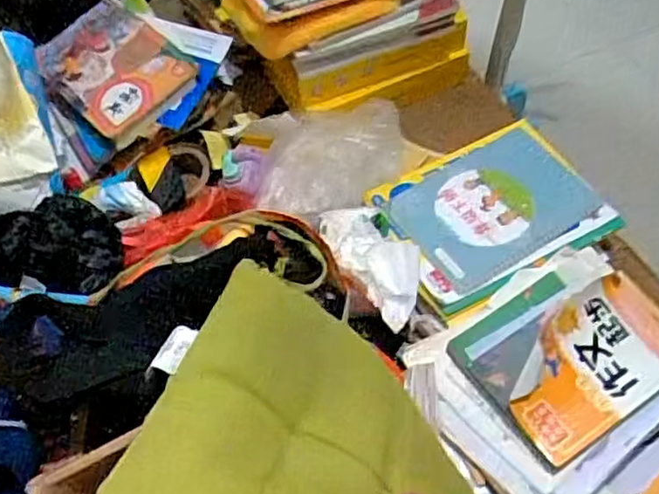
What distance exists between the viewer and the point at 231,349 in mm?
483

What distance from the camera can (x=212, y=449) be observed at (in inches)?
17.15

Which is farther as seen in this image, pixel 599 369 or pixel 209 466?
pixel 599 369

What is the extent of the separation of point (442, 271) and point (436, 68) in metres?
0.45

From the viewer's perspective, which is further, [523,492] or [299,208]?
[299,208]

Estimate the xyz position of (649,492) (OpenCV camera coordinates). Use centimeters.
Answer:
(37.0, 28.4, 78.3)

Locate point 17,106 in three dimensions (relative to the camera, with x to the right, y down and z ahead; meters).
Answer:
(-0.434, -0.196, 0.910)

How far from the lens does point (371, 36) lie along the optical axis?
3.476 ft

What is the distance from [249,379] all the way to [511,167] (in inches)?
25.42

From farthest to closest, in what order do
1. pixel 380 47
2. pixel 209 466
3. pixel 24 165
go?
1. pixel 380 47
2. pixel 24 165
3. pixel 209 466

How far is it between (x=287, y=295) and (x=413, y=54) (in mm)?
706

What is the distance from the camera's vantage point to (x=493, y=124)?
1536 mm

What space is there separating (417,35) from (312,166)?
31.7 cm

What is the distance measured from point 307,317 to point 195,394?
118mm

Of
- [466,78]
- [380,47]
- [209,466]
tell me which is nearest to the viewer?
[209,466]

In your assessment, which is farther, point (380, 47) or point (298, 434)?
point (380, 47)

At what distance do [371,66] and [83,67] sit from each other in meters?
0.51

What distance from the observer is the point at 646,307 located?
821mm

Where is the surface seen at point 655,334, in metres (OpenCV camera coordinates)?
(0.390, 0.105, 0.810)

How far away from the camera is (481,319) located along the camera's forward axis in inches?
33.48

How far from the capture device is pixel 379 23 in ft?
3.46

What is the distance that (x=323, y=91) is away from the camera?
3.472 feet

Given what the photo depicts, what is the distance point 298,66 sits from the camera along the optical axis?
1021 mm
